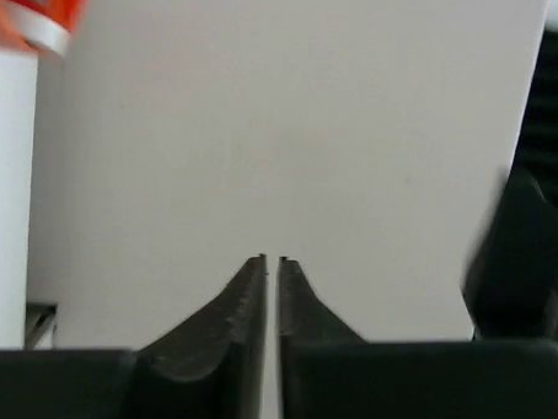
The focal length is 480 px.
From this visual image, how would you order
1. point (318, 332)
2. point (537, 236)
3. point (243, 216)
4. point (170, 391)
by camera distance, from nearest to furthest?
point (170, 391) → point (318, 332) → point (537, 236) → point (243, 216)

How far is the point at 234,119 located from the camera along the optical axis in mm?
566

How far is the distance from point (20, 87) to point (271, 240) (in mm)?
316

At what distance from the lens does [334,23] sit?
55.8 centimetres

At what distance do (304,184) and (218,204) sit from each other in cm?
10.8

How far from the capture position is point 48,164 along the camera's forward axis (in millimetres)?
543

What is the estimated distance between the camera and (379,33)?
56.7 cm

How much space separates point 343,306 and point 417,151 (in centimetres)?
22.1

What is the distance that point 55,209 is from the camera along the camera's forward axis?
1.825 ft

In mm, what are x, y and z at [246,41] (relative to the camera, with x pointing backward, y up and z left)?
(-548, 192, 37)

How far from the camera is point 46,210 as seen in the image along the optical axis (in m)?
0.555

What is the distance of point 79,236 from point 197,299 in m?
0.159

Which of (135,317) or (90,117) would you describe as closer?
(90,117)

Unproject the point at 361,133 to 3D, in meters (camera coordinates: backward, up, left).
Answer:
(-0.588, 0.094, -0.102)

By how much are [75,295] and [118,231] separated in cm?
9.5

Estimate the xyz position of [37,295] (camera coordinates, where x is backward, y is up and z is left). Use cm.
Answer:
(-57.5, -10.2, 28.6)

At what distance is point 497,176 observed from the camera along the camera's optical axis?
2.035 ft

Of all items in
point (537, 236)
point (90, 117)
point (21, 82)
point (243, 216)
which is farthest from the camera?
point (243, 216)

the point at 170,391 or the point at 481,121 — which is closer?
the point at 170,391

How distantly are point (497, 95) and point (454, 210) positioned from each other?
0.155 m

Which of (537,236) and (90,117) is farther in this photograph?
(90,117)

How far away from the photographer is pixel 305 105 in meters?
0.574

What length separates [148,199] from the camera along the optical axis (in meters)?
0.571
